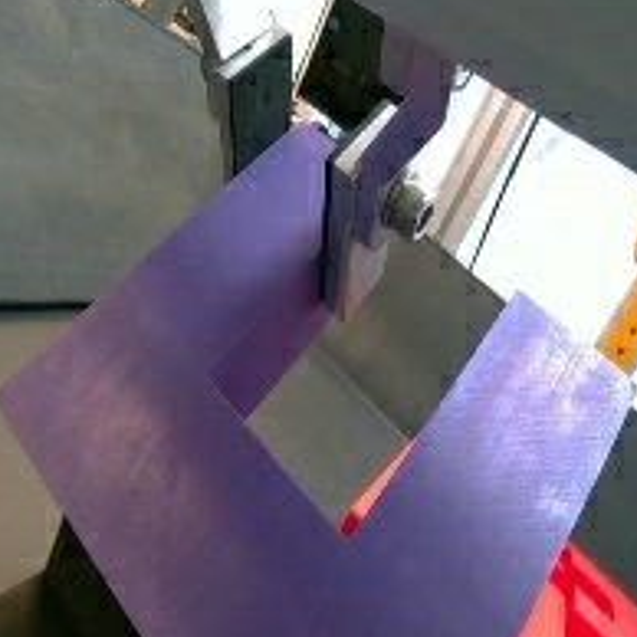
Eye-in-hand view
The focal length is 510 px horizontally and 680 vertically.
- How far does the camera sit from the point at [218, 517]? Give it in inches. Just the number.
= 4.9
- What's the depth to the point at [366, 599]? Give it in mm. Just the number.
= 119
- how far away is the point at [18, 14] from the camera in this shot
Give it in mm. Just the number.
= 345
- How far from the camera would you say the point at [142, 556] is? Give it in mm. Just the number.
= 120
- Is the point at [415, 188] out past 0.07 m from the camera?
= yes
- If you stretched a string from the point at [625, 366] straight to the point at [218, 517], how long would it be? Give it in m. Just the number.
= 0.552
